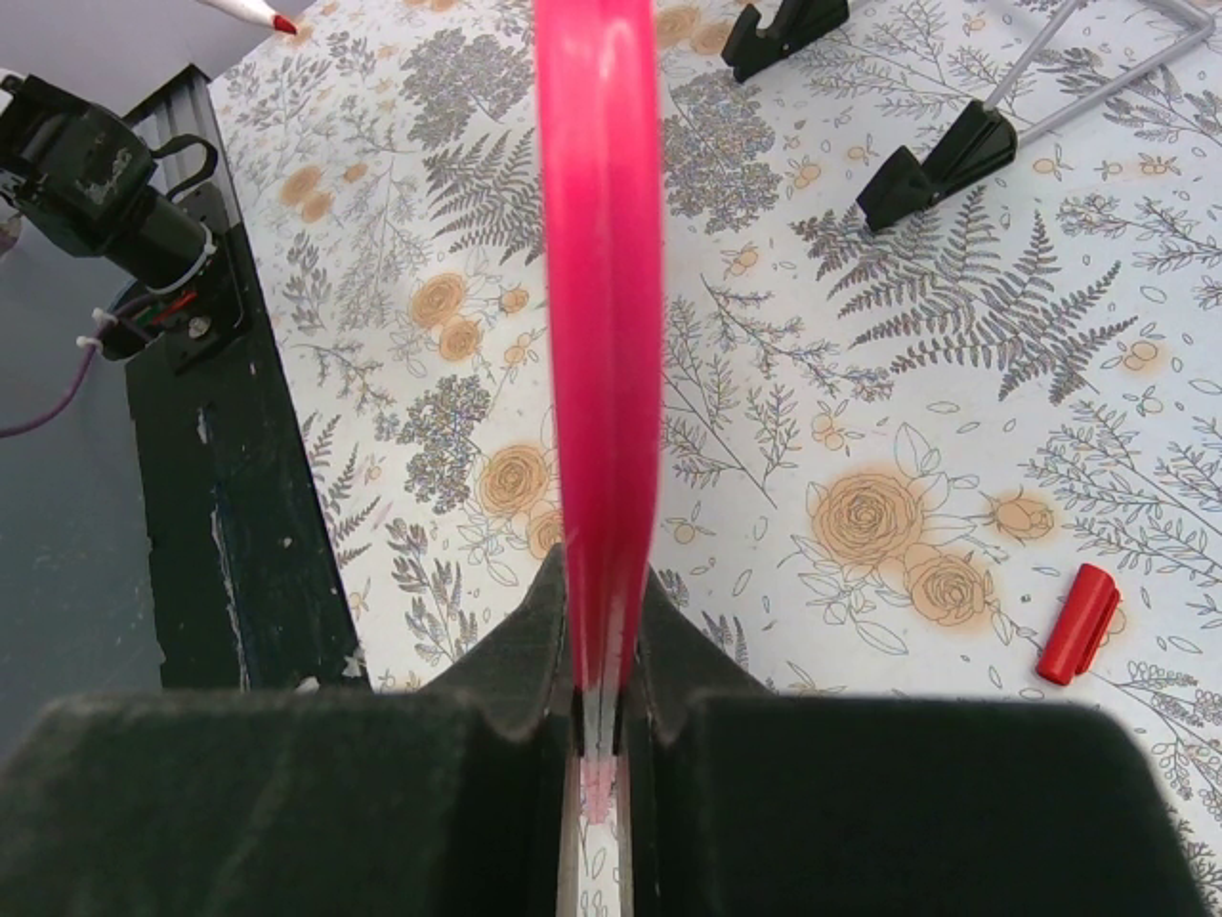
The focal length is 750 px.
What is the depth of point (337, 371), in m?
0.468
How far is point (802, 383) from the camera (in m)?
0.340
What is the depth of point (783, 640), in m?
0.295
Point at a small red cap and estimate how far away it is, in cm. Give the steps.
Location: (1093, 600)
Edge pixels: (1056, 683), (1105, 573)
Size in the image = sqrt((1105 - 1056)**2 + (683 - 573)**2) = 120 px
True size ~ 4.2 cm
Distance = focal length * true size / size in the image = 750 * 4.2 / 120 = 26.2 cm
